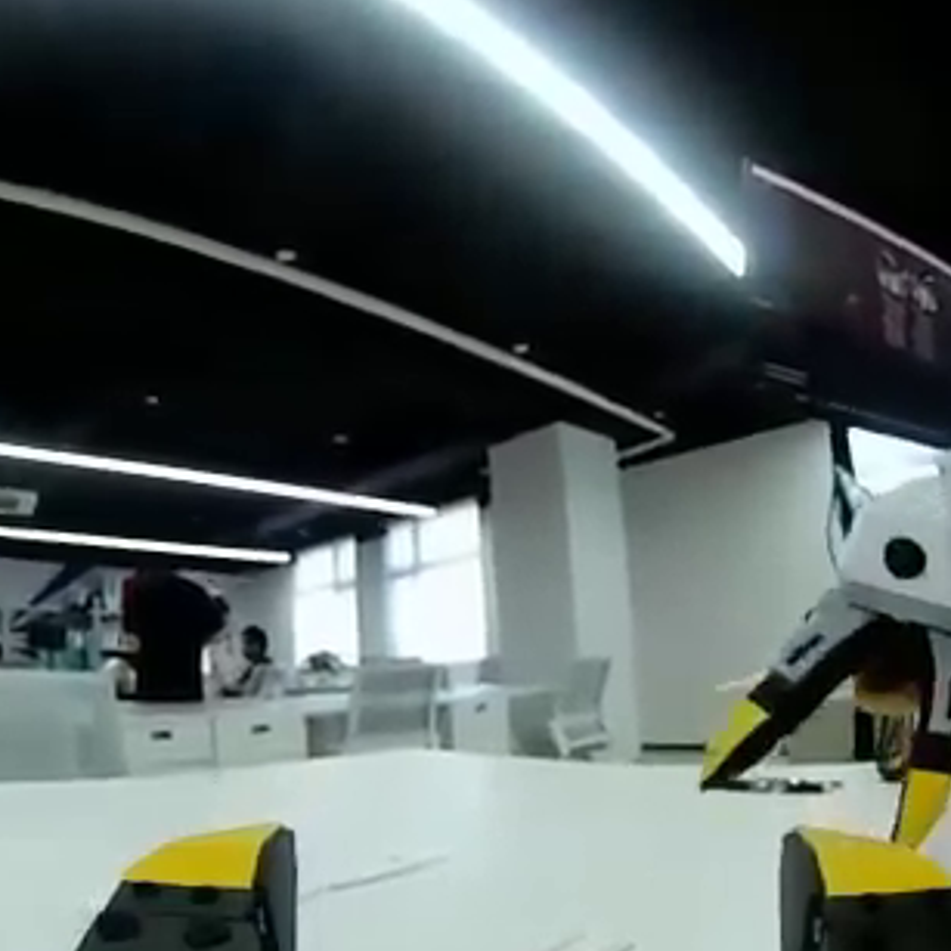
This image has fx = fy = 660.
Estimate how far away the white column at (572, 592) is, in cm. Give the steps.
Actual size ≈ 100.0 cm
Endpoints: (496, 597), (626, 589)
Size in pixels = √((626 − 496)² + (597 − 589)²) = 130 px
Depth = focal length × actual size / size in pixels = 660 × 100.0 / 130 = 507.7 cm
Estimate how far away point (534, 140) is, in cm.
222.5
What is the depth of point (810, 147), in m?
2.130
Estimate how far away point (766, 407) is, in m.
4.906
